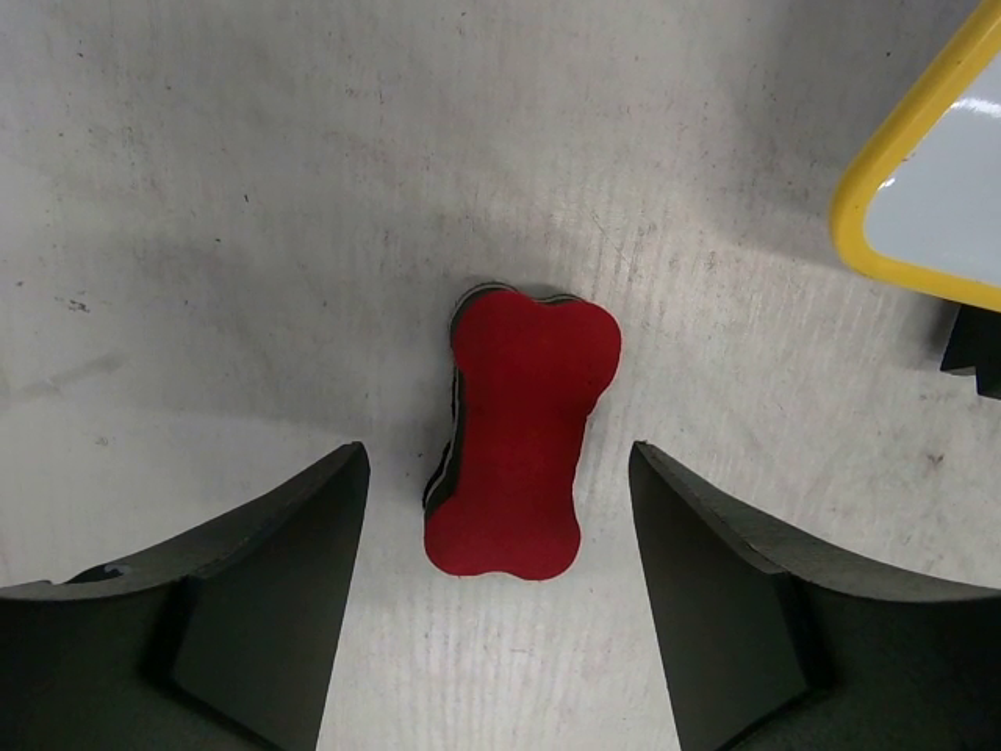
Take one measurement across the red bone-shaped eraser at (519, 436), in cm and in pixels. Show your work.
Real span ≈ 6.8 cm
Edges: (498, 571), (541, 297)
Span in the image = √((541 − 498)² + (571 − 297)²) = 277 px
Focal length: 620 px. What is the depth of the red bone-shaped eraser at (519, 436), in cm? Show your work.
Distance = focal length × real span ÷ span in the image = 620 × 6.8 ÷ 277 = 15.2 cm
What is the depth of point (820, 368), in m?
0.170
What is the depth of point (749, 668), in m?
0.077
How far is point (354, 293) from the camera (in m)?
0.146
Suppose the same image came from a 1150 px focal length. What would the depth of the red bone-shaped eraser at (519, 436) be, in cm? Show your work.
Distance = focal length × real span ÷ span in the image = 1150 × 6.8 ÷ 277 = 28.2 cm
